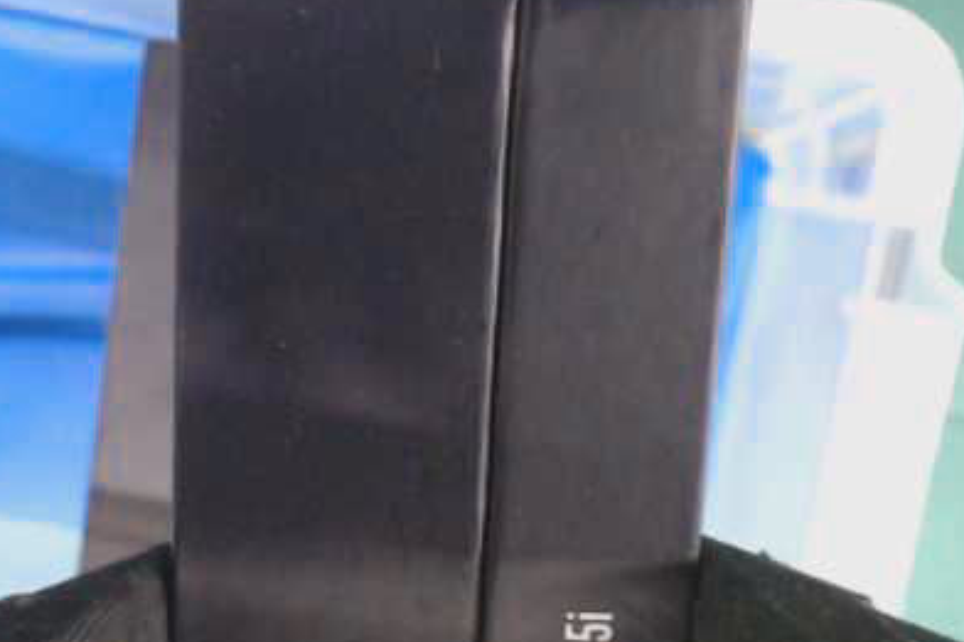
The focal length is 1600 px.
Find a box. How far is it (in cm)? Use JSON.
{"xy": [630, 62], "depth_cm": 13.0}
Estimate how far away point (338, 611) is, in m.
0.148
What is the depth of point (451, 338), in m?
0.138
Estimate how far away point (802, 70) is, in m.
0.386
